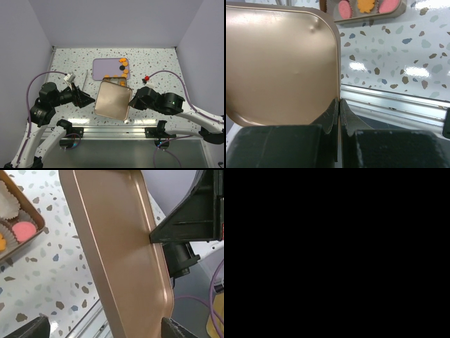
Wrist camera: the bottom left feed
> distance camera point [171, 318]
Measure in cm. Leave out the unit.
65.1
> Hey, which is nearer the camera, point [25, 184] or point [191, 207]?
point [191, 207]
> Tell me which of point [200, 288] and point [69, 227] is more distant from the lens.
point [200, 288]
